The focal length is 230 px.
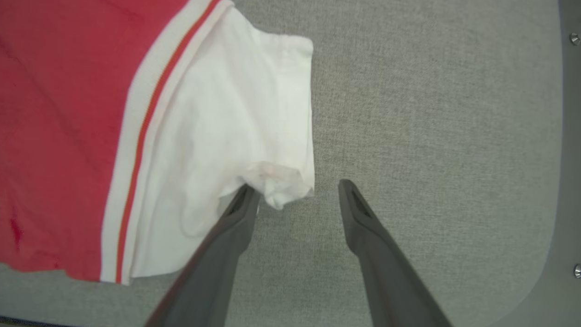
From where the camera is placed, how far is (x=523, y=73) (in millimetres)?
151

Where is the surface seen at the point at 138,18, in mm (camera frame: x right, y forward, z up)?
(-74, 106, 70)

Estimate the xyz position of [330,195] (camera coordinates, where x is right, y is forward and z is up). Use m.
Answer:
(0.025, 0.138, -0.020)

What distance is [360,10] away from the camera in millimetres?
131

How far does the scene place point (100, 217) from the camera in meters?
0.115

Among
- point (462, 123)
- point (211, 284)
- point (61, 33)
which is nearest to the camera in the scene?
point (211, 284)

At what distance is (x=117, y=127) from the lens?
11.1 centimetres

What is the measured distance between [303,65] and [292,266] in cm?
11.7

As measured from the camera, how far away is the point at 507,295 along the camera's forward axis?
166mm

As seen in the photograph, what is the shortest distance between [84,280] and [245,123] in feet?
0.409

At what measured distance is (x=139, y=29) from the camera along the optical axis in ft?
0.348

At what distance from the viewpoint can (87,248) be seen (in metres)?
0.115

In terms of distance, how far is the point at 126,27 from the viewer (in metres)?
0.107

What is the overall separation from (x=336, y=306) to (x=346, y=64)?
151mm

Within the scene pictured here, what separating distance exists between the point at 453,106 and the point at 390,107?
45mm

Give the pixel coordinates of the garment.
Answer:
[203, 137]

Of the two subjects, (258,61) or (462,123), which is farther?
(462,123)
